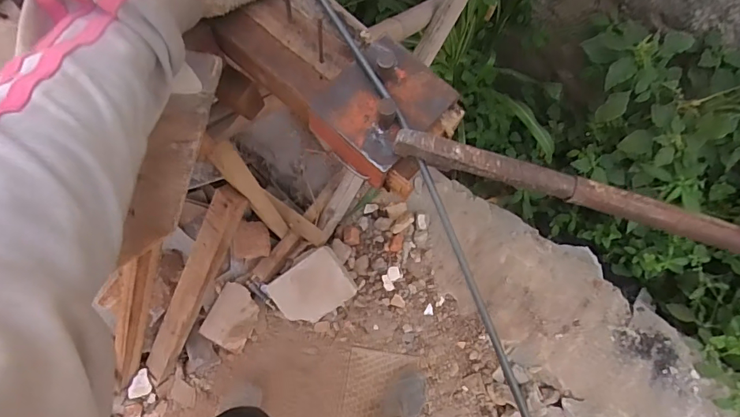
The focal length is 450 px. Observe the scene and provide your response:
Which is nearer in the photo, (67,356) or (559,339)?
(67,356)

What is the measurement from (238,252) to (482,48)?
1122mm

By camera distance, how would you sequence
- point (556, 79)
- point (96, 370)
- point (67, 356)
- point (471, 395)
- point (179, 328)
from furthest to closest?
point (556, 79)
point (471, 395)
point (179, 328)
point (96, 370)
point (67, 356)

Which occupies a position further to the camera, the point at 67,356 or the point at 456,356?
the point at 456,356

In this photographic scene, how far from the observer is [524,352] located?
1.28 meters

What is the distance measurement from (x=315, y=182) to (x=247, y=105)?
0.83m

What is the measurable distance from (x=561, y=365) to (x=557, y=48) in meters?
1.03

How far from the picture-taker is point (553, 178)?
1.102 ft

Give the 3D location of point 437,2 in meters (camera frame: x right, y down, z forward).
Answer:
(0.163, -0.501, 1.092)

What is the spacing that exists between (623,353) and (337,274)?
84.4cm

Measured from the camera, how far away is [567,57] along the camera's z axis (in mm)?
1527

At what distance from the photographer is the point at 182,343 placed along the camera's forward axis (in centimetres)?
116.3

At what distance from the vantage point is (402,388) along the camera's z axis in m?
1.24

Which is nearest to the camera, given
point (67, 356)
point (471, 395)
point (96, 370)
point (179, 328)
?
point (67, 356)

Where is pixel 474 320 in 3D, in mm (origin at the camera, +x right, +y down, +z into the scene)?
(300, 323, 1293)

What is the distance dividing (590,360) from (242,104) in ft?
3.98

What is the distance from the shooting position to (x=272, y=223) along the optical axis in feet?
3.86

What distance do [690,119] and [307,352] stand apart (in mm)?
1183

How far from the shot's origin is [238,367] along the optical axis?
1.25 meters

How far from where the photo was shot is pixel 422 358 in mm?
1266

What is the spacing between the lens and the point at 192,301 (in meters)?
1.07

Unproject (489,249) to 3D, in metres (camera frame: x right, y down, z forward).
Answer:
(0.360, 0.123, 1.356)

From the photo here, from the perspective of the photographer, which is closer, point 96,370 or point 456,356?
point 96,370
